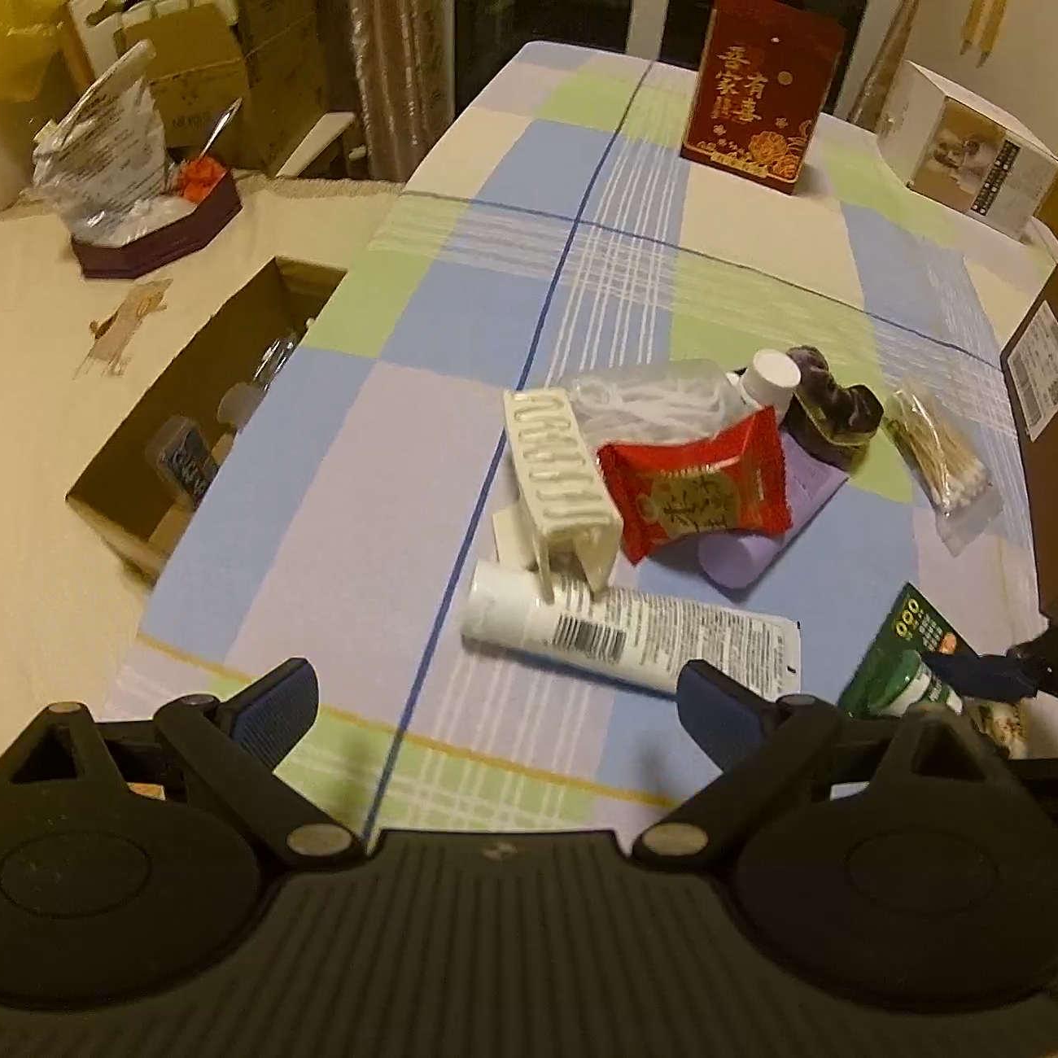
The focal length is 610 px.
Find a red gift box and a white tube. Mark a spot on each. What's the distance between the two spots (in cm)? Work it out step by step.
Red gift box: pixel (767, 56), depth ≈ 33.4 cm
White tube: pixel (631, 637), depth ≈ 20.8 cm
Difference across the image ≈ 43.4 cm
Depth difference = 33.4 - 20.8 = 12.6 cm
Straight-line distance = sqrt(difference across the image^2 + depth difference^2) = sqrt(43.4^2 + 12.6^2) = 45.2 cm
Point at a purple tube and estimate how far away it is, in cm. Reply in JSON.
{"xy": [731, 560], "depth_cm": 22.8}
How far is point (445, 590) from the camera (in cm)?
23.8
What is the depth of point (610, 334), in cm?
32.1
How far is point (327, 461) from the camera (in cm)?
26.7
